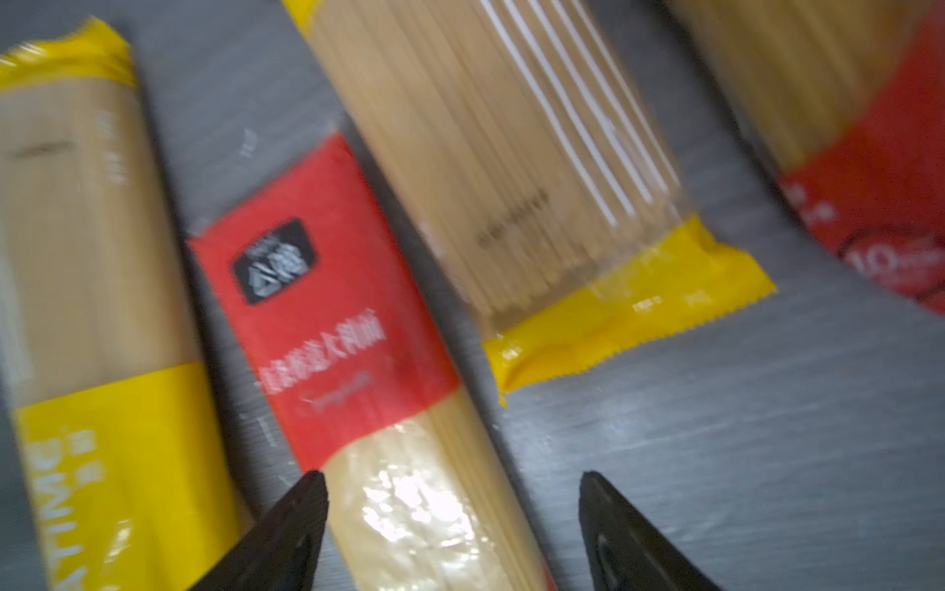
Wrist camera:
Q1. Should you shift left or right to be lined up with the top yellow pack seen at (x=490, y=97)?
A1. Easy: right.

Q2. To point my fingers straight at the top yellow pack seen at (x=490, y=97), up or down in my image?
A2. Up in the wrist-cam view.

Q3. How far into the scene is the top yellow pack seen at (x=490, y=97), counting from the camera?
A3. 10.6 cm or so.

